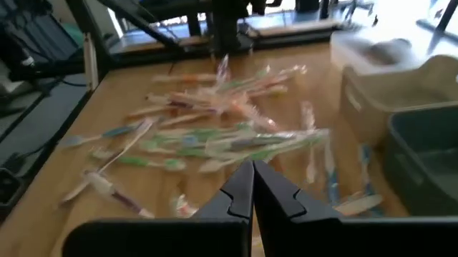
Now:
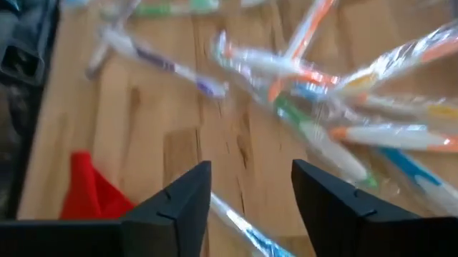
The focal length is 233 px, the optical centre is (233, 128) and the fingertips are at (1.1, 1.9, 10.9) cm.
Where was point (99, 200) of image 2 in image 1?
out of view
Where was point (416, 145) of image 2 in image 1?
out of view
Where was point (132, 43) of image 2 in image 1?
[110, 186]
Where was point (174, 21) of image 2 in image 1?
[148, 170]
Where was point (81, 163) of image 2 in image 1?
out of view
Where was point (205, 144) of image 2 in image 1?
out of view
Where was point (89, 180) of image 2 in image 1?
out of view
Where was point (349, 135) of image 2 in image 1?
out of view
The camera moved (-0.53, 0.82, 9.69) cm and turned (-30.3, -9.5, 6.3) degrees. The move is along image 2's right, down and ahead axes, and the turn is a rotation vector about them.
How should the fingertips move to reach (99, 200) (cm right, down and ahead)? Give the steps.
Same point in image 1: out of view, so can't triangulate
Depth ≈ 21.8 cm
Right of the camera ≈ -12.8 cm
Down from the camera ≈ 6.8 cm
From the fingertips = (right, down, depth) - fingertips = (-12.8, 6.8, 21.8) - (1.1, 1.9, 10.9) = (-13.9, 4.9, 10.9) cm
Would closing now pinch that exact spot? no
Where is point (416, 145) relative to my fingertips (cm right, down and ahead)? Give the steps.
Same point in image 1: out of view, so can't triangulate
Depth ≈ 15.5 cm
Right of the camera = (x - centre x) × depth / focal length = (416 - 233) × 15.5 / 233 = 12.2 cm
Down from the camera = (y - centre y) × depth / focal length = (145 - 128) × 15.5 / 233 = 1.1 cm
From the fingertips = (right, down, depth) - fingertips = (12.2, 1.1, 15.5) - (1.1, 1.9, 10.9) = (11.1, -0.8, 4.6) cm
Would closing now pinch that exact spot? no
